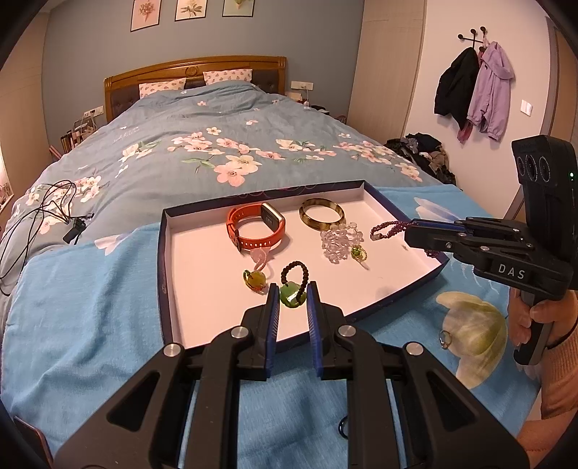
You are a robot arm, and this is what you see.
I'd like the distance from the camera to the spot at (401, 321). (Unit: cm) 19.0 cm
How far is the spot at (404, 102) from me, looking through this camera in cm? 159.0 cm
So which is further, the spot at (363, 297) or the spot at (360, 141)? the spot at (360, 141)
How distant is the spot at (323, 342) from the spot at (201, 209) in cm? 23.0 cm
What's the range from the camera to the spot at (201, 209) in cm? 25.7 cm
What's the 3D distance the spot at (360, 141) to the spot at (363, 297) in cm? 90.5 cm
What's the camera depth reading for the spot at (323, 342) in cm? 7.6 cm
